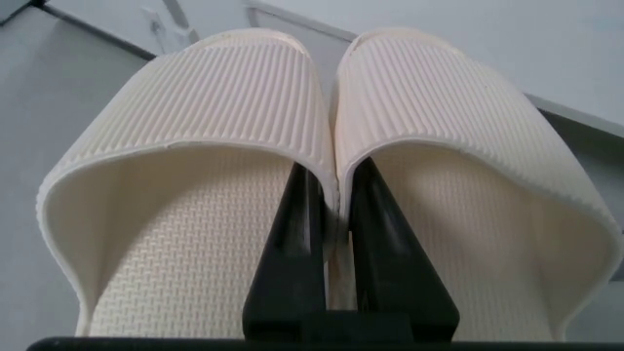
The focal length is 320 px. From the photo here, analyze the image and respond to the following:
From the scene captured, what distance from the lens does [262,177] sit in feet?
0.59

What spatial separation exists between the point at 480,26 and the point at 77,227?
1.343 ft

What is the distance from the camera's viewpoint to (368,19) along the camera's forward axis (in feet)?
1.26

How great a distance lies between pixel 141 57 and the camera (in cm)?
134.5

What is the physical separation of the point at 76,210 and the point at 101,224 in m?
0.02

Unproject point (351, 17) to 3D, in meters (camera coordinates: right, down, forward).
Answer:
(0.052, -0.195, 0.392)

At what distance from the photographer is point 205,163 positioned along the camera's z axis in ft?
0.58

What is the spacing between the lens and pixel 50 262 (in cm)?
117.1

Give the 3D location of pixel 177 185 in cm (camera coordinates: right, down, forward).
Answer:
(-7.1, 0.6, 17.1)

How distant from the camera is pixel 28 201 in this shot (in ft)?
4.19

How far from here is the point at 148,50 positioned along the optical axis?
125.1 centimetres

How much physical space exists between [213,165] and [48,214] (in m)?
0.08

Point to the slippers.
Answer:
(224, 107)

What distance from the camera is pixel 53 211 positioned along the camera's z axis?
13.0 cm

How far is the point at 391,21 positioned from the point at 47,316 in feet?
4.65
